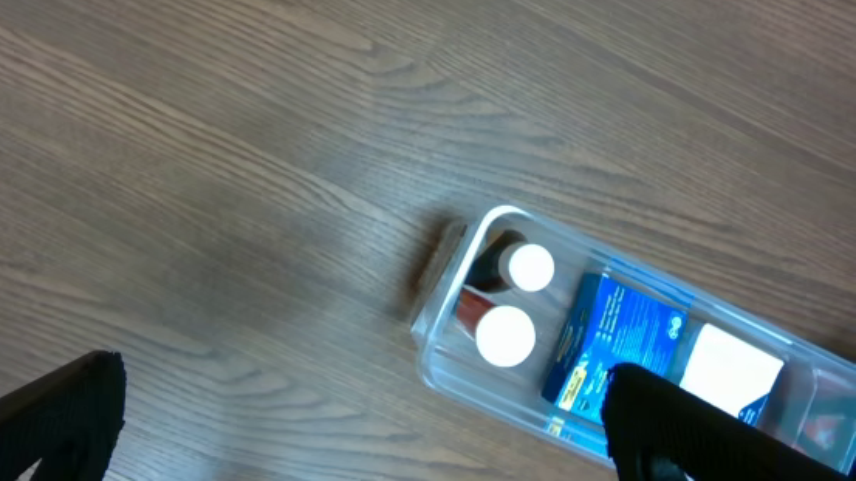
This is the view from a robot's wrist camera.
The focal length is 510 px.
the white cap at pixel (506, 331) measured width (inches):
1.4
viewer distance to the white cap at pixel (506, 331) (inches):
11.1
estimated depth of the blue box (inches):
15.8
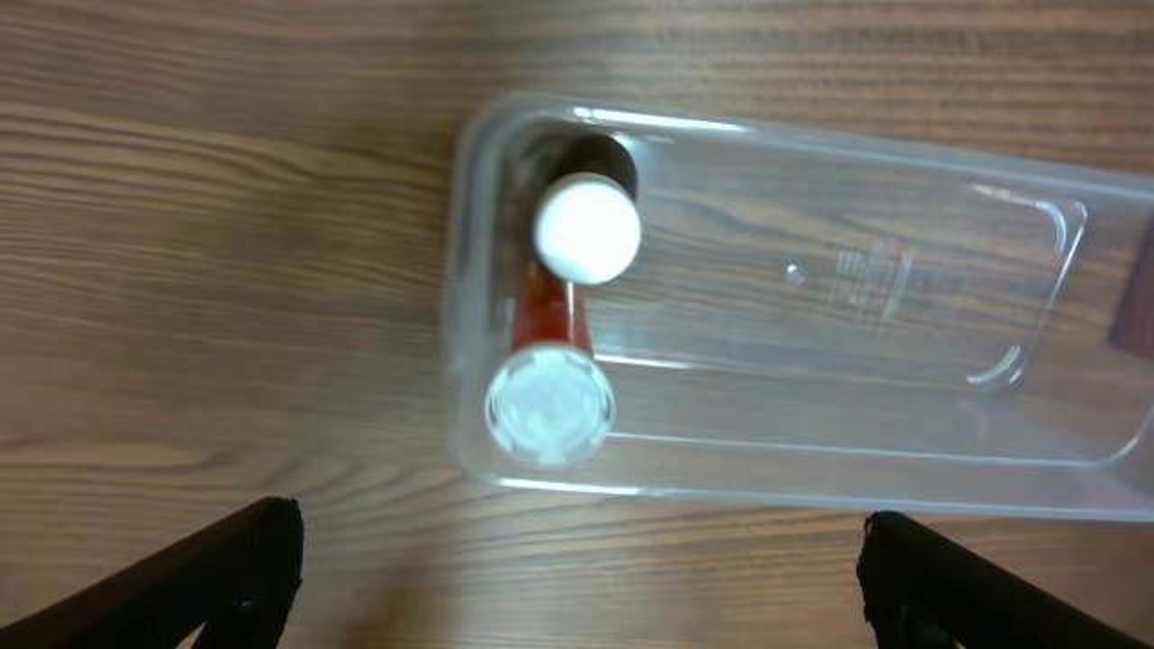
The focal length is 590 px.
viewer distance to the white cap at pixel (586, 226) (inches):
6.3
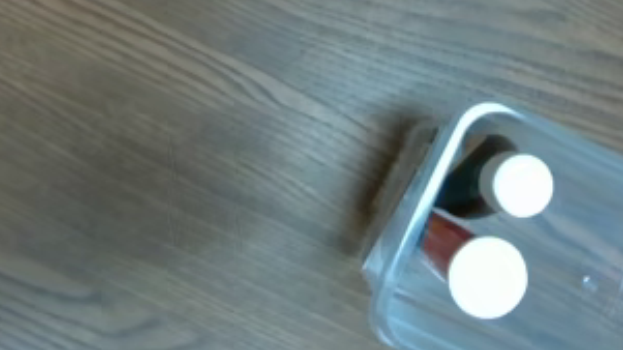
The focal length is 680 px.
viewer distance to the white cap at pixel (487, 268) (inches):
11.2
